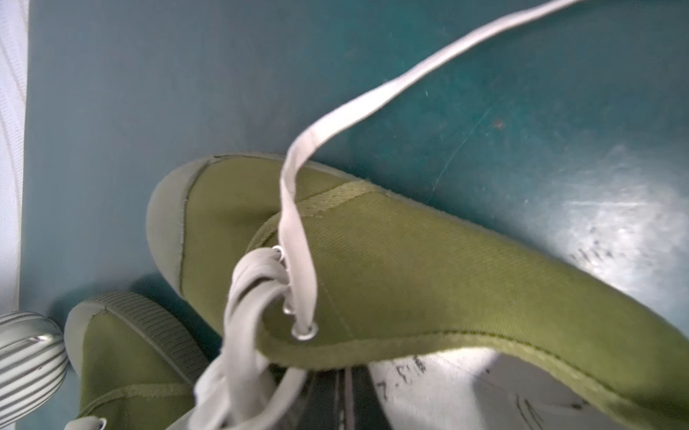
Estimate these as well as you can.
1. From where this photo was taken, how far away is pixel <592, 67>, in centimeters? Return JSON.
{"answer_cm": 9.7}
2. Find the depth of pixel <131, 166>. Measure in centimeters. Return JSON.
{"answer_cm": 19.4}
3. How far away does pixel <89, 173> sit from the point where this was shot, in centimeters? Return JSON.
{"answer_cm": 21.2}
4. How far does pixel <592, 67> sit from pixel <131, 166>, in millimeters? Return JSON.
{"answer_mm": 290}
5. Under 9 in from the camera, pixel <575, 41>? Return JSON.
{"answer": true}
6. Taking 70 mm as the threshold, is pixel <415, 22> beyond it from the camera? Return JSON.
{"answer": true}
